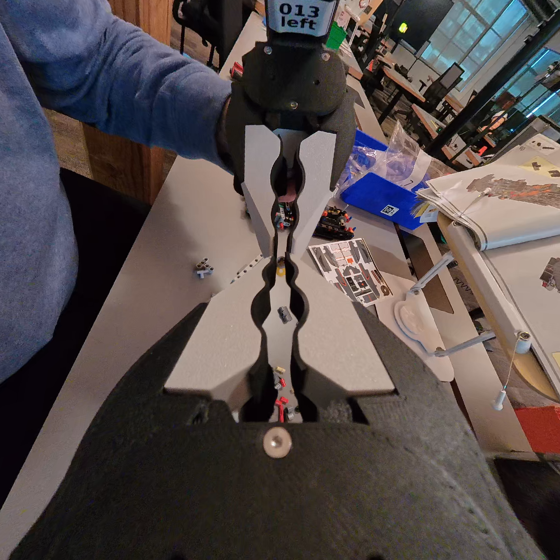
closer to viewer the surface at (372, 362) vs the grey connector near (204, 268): The surface at (372, 362)
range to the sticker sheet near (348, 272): 19.0 inches
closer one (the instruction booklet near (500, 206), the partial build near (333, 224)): The instruction booklet
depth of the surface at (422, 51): 193.7 inches
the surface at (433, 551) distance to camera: 1.5 inches
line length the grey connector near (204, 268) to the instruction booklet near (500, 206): 18.3 inches
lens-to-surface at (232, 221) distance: 16.6 inches
